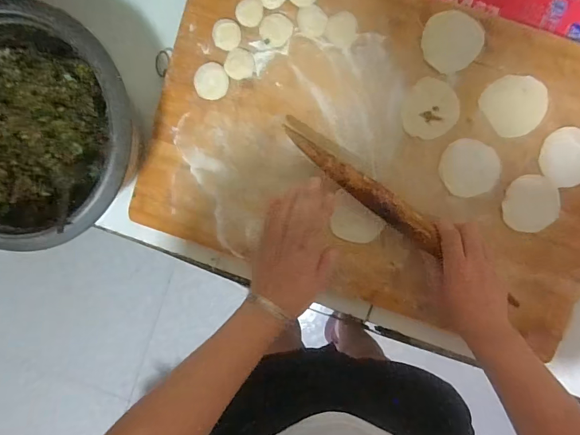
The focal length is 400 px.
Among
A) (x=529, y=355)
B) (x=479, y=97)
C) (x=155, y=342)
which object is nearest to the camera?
(x=529, y=355)

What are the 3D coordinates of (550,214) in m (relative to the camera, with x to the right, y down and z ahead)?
(0.313, -0.004, 0.477)

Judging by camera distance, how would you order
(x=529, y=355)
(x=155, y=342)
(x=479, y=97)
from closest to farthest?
(x=529, y=355) → (x=479, y=97) → (x=155, y=342)

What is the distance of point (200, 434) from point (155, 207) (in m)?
0.273

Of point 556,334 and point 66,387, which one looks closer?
point 556,334

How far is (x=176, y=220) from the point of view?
51.3cm

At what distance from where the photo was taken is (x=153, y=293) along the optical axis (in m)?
1.309

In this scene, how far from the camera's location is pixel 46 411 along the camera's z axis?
1444 mm

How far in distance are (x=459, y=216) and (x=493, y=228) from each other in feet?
0.139

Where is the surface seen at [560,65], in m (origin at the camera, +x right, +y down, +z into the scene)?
(0.312, -0.175, 0.460)

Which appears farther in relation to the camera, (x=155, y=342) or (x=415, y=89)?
(x=155, y=342)

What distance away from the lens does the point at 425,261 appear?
46.3 cm

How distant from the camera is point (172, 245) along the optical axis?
1.797 feet

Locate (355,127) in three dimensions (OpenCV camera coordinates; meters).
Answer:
(0.079, -0.108, 0.483)

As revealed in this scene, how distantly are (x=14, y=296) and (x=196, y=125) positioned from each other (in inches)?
50.20

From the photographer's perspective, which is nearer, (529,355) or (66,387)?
(529,355)

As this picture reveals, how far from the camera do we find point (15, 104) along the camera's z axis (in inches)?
19.43

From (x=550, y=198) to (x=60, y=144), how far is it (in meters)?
0.604

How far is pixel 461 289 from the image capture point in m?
0.429

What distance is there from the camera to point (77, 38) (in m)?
0.408

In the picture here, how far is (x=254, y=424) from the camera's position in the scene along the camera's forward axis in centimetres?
52.3

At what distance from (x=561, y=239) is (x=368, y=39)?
1.090 ft

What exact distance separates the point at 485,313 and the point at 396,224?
5.22 inches
